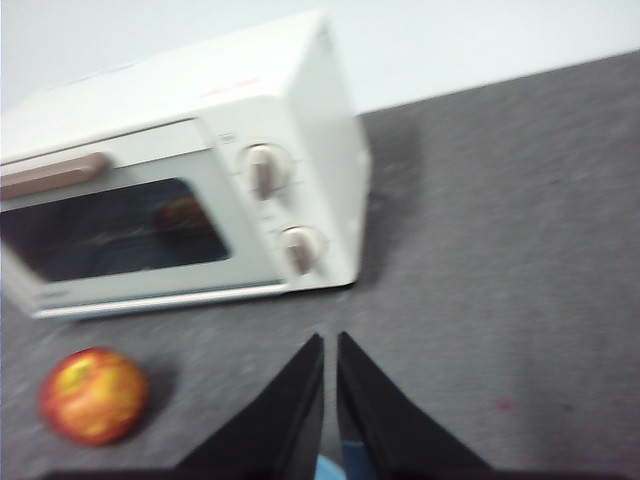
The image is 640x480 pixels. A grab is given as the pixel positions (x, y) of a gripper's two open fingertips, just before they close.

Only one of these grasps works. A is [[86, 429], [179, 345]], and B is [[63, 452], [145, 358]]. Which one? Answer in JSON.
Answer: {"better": "B", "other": "finger_hits_object"}

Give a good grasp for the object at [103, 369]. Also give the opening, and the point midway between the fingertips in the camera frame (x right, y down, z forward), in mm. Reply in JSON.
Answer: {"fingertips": [[50, 446], [146, 356]], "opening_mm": 90, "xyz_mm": [-181, 128, 360]}

